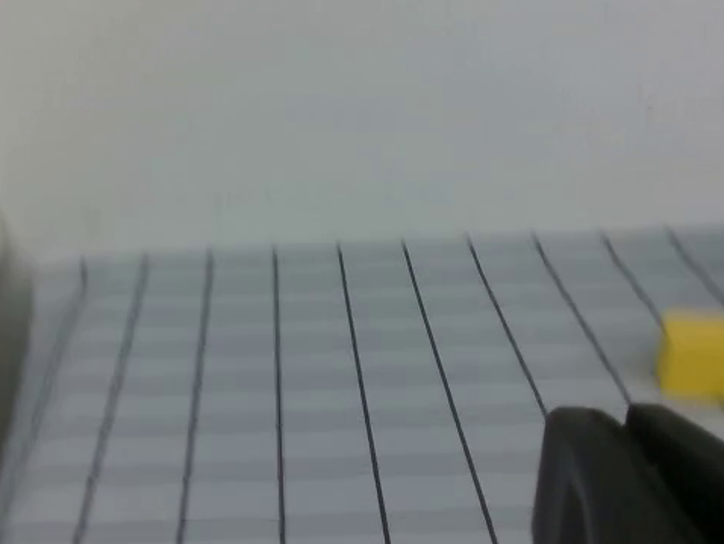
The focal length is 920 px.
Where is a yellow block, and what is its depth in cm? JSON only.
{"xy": [700, 344], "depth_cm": 54.9}
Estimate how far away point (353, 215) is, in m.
0.74
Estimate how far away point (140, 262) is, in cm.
72.5
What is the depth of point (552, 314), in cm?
63.8
